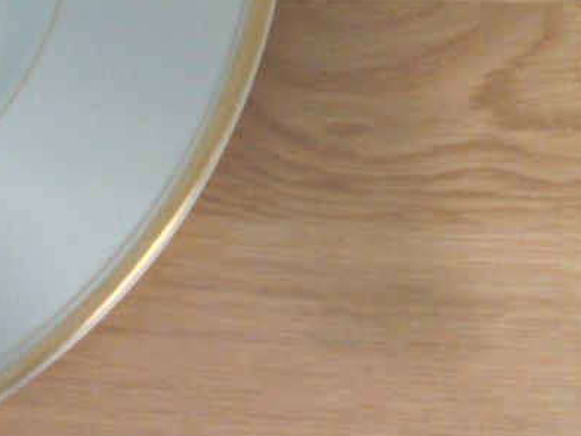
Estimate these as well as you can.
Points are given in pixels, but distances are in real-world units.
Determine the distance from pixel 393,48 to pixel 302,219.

45 mm

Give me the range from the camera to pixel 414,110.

205 mm

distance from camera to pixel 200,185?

183 mm

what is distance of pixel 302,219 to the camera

205 mm

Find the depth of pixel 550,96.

206 mm

